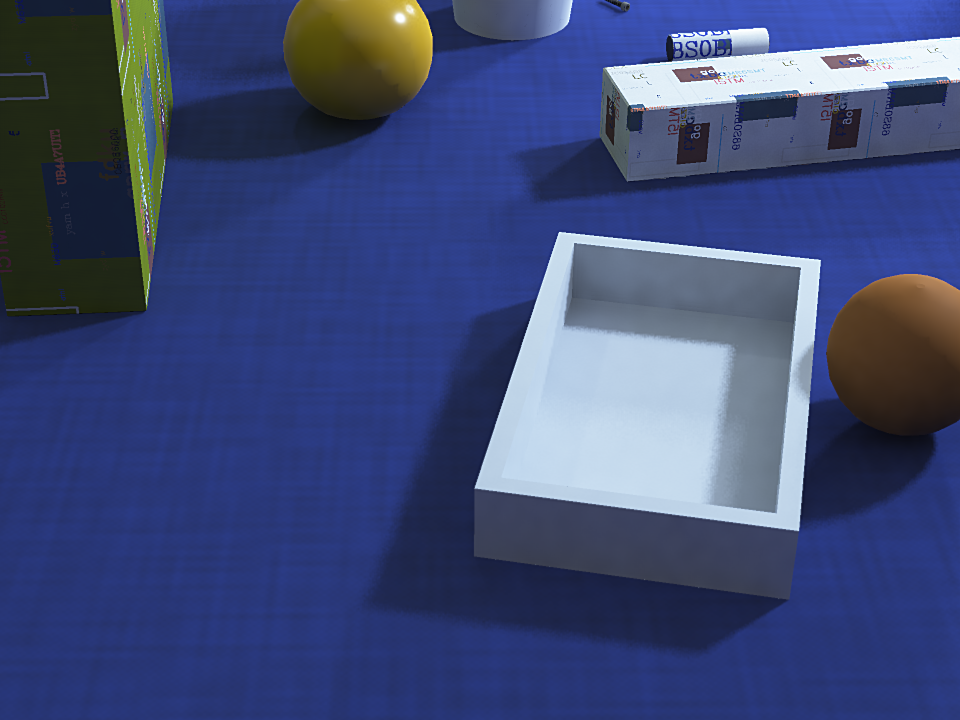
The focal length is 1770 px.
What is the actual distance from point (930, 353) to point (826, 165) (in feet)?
0.736

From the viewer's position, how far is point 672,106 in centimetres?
76.8

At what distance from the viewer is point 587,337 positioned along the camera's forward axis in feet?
2.213

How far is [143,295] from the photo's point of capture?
688 millimetres

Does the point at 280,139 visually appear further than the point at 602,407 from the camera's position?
Yes

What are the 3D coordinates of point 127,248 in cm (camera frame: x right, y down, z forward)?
(-13.5, -4.3, 67.6)

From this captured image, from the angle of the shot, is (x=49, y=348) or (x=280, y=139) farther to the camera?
(x=280, y=139)

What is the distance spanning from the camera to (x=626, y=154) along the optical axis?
0.779 meters

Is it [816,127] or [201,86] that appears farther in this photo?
[201,86]

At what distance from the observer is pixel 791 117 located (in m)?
0.783

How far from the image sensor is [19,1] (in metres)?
0.617

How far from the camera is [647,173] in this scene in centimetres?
78.3

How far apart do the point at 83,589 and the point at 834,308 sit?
315mm

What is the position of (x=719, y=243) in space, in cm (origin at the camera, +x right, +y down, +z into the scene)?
(10.0, -4.9, 74.0)

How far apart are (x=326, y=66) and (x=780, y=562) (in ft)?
1.159

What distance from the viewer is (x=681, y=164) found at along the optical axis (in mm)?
785

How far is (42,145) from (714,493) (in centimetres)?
27.5
